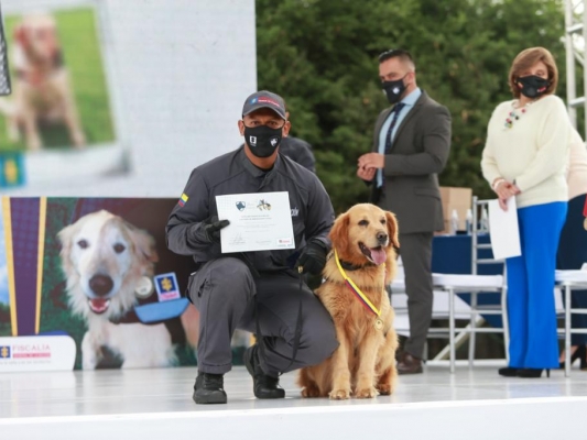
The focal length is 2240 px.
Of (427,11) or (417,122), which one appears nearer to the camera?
(417,122)

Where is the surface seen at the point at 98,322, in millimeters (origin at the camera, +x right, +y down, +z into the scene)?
(-1217, 643, 14005)

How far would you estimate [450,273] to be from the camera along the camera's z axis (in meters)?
15.1

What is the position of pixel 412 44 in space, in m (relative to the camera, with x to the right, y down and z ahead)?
(2.29, -3.39, 43.26)

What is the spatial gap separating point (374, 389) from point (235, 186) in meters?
0.98

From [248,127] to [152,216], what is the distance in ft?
18.2

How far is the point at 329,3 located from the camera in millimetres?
42533

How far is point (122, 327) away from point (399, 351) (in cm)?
195

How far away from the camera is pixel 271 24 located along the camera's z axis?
4137 centimetres

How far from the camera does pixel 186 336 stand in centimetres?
1423

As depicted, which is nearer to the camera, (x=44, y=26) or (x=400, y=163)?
(x=400, y=163)

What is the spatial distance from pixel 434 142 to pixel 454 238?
96.7 inches

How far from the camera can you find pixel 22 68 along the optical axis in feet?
49.5

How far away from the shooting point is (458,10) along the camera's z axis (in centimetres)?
4526

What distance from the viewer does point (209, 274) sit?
28.2 feet

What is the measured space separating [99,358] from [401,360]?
2.23m

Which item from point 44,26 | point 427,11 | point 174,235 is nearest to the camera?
point 174,235

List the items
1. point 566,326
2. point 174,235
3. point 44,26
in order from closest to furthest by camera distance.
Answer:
point 174,235, point 566,326, point 44,26

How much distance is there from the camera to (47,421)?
686 centimetres

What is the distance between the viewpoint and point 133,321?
556 inches

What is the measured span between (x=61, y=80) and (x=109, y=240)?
5.13ft

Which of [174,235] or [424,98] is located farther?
[424,98]

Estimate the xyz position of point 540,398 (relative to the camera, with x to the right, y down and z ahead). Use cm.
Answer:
(89, 64, 808)
